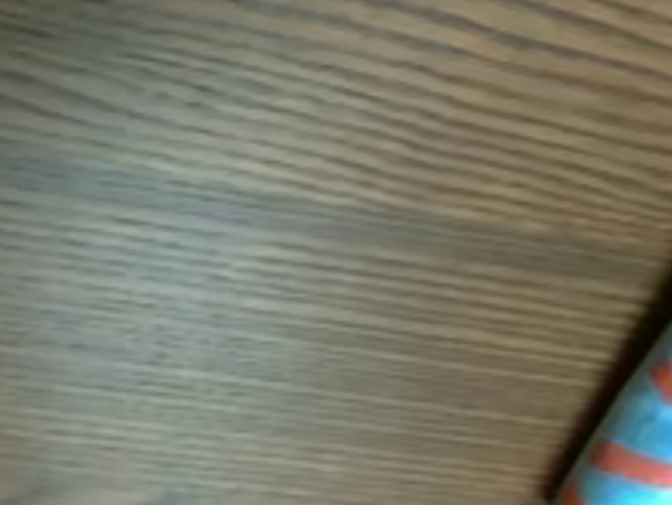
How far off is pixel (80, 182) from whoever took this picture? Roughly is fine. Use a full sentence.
In this image, the depth of pixel (80, 182) is roughly 22 cm.
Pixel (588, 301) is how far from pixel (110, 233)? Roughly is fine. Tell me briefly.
Pixel (110, 233) and pixel (588, 301) are 11 cm apart.
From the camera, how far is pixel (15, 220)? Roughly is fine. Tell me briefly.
By my estimate, pixel (15, 220) is 23 cm from the camera.
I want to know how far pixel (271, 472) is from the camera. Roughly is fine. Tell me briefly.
In camera coordinates, pixel (271, 472) has a depth of 28 cm.
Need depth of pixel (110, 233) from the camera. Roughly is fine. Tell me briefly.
Pixel (110, 233) sits 23 cm from the camera.
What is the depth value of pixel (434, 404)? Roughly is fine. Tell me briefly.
The camera is separated from pixel (434, 404) by 28 cm.
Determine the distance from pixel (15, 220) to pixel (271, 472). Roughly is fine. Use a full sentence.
The direct distance between pixel (15, 220) and pixel (271, 472) works out to 10 cm.
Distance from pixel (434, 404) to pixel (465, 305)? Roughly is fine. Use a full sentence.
Measured in 3D, the distance from pixel (465, 305) to pixel (434, 404) is 3 cm.
